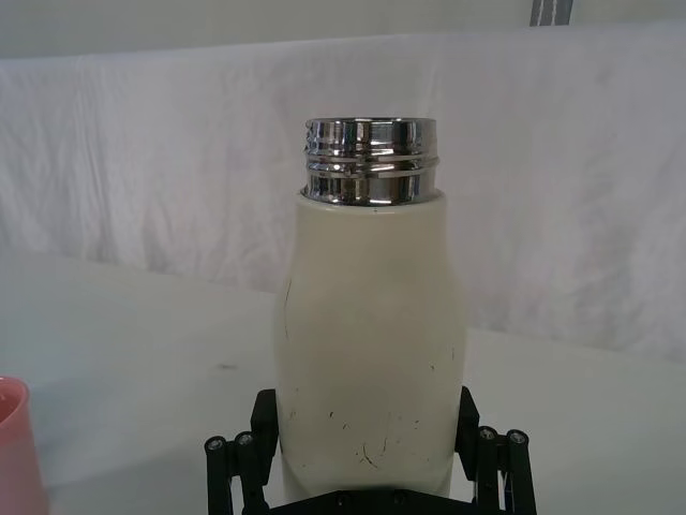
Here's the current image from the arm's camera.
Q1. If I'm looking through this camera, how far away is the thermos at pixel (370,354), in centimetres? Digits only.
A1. 12.2

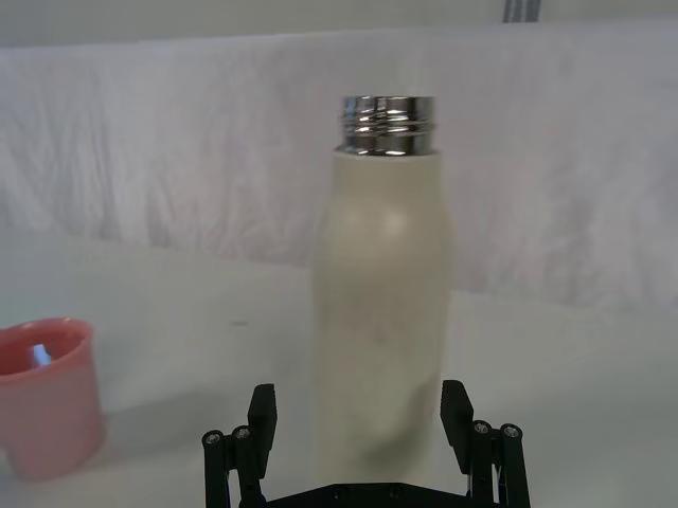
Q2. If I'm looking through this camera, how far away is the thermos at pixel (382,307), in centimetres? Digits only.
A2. 16.8

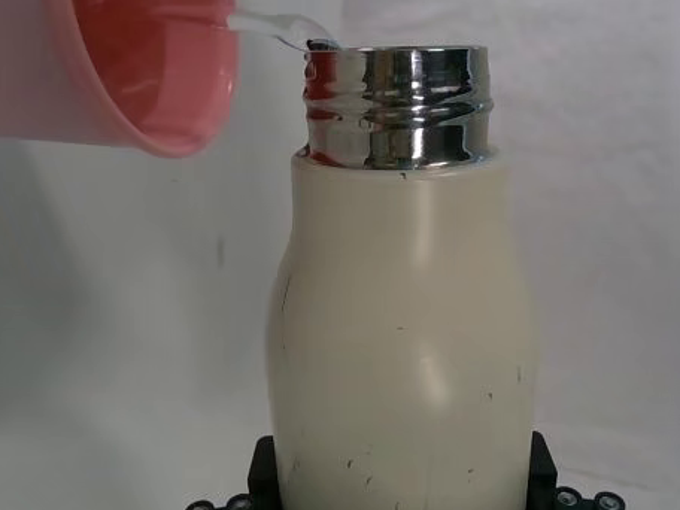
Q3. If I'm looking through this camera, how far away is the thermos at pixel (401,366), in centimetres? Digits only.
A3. 12.1

